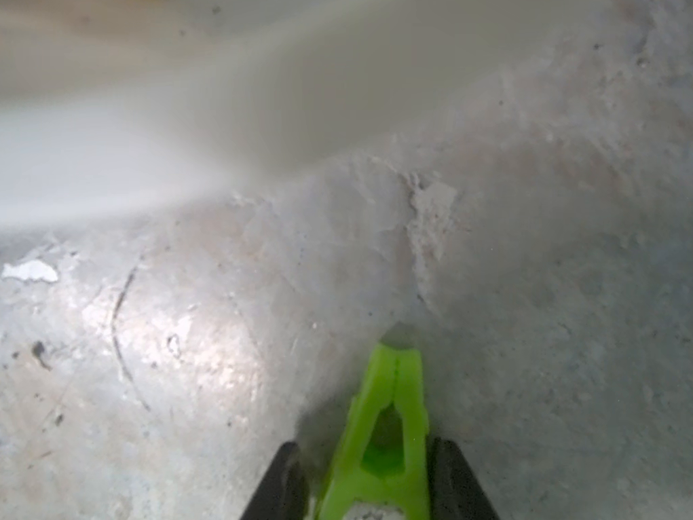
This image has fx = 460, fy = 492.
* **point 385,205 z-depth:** 8.7cm
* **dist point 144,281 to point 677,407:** 11.1cm
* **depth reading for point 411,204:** 8.7cm
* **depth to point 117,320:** 9.7cm
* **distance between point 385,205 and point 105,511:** 9.0cm
